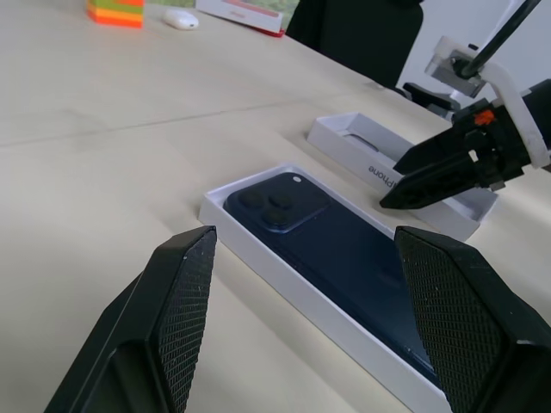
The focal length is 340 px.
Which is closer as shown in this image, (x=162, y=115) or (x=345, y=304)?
(x=345, y=304)

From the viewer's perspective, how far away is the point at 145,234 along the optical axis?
0.586 ft

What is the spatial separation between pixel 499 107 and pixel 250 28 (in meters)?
0.588

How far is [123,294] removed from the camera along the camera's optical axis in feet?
0.218

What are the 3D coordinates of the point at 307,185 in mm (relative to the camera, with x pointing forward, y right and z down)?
(236, 22, -16)

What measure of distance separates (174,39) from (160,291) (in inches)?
18.92

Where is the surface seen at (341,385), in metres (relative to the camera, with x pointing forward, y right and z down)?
(0.149, 0.029, 0.078)

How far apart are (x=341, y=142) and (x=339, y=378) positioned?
221 millimetres

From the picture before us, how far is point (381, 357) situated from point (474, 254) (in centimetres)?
9.4

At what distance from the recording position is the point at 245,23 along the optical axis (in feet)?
2.191

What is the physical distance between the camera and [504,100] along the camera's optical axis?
21.5 centimetres

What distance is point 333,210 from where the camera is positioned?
0.222 metres

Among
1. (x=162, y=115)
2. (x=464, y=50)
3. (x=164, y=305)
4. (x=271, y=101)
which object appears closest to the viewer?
(x=164, y=305)

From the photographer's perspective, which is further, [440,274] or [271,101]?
[271,101]

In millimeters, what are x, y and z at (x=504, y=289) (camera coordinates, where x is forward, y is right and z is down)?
(65, 45, 16)

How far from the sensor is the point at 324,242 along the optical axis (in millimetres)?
193

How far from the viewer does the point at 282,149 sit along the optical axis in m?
0.311

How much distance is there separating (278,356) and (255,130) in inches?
8.77

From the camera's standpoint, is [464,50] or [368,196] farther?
[368,196]

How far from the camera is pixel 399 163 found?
1.041 ft

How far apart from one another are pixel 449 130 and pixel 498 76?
0.215 feet

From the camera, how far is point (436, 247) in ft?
0.262

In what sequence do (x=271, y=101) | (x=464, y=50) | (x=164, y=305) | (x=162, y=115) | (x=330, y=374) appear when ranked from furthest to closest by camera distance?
1. (x=271, y=101)
2. (x=162, y=115)
3. (x=464, y=50)
4. (x=330, y=374)
5. (x=164, y=305)
